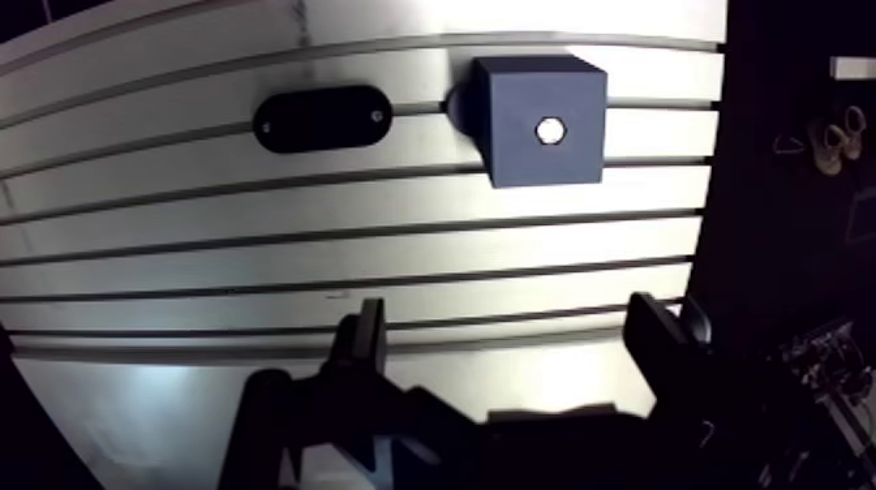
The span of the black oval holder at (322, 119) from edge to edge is 4.7cm.
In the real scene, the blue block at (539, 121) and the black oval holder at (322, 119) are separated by 15.4cm, point to point.
